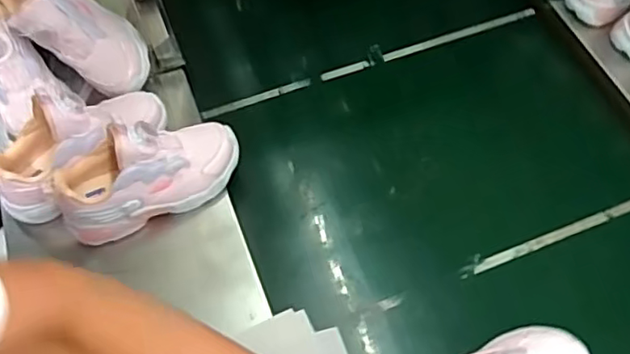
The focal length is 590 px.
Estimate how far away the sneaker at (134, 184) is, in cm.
61.6
